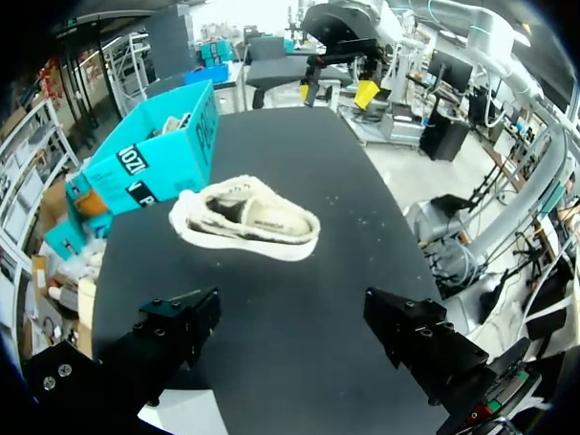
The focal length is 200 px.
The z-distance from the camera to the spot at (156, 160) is 31.6 cm.
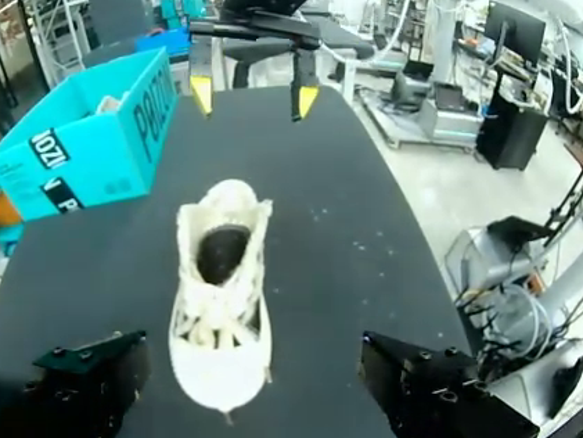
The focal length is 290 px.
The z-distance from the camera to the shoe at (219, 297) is 22.6 cm.
